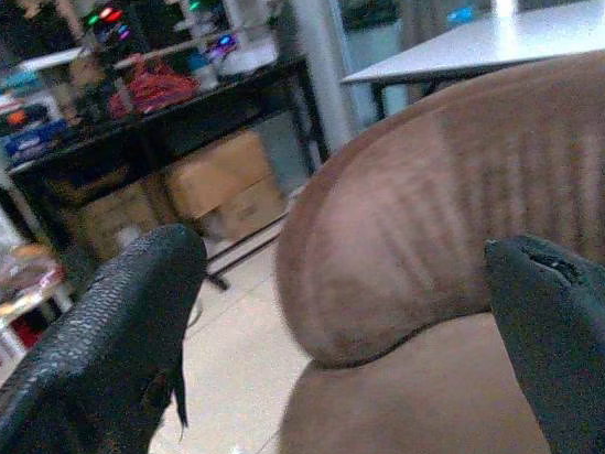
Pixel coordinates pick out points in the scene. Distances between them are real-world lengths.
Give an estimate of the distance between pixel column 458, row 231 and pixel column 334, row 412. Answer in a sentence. The distance of pixel column 458, row 231 from pixel column 334, row 412 is about 33.5 centimeters.
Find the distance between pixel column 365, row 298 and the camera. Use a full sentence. The distance between the camera and pixel column 365, row 298 comes out to 69.5 centimeters.
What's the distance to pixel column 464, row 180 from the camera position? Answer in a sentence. The distance from the camera to pixel column 464, row 180 is 69.9 centimeters.
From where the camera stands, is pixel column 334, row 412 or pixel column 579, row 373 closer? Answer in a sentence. Of the two, pixel column 334, row 412 and pixel column 579, row 373, the one nearest the camera is pixel column 579, row 373.
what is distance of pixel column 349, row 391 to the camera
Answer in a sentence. From the look of it, pixel column 349, row 391 is 66.8 centimeters from the camera.
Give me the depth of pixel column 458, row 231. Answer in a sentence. The distance between the lens and pixel column 458, row 231 is 71.1 centimeters.
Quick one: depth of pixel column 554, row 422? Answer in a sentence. The picture puts pixel column 554, row 422 at a depth of 7.6 centimeters.
